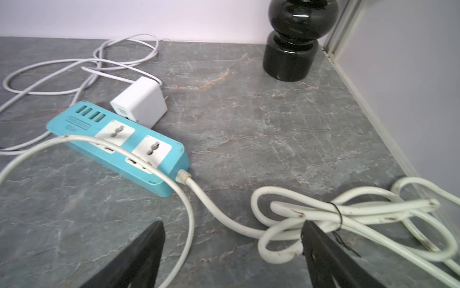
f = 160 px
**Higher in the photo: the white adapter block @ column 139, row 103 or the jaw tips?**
the white adapter block @ column 139, row 103

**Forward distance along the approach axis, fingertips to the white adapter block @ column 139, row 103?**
12.5 cm

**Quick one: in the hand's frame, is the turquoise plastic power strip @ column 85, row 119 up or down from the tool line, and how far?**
2.4 cm up

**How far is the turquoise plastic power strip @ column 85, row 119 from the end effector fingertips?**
20.8 cm

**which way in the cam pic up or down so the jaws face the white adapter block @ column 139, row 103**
up

